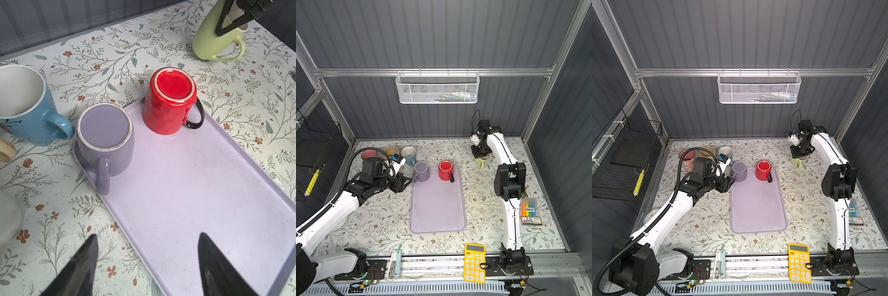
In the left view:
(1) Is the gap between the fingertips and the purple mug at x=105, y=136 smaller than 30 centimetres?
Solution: yep
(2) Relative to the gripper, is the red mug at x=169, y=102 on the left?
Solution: nope
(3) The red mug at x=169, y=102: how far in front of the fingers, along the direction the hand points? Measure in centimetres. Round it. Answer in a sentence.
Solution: Measured along the approach axis, the fingertips are short of the red mug at x=169, y=102 by 20 centimetres.
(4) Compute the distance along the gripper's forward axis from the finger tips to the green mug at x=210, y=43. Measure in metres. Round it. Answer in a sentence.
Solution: In the pointing direction, the distance still to close between the jaws and the green mug at x=210, y=43 is 0.37 metres.
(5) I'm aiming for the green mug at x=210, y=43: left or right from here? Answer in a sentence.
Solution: With the gripper as reference, the green mug at x=210, y=43 sits to the right.
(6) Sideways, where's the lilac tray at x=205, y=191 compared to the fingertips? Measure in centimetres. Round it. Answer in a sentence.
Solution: The horizontal offset in the image from the tool tip to the lilac tray at x=205, y=191 is 11 centimetres to the right.
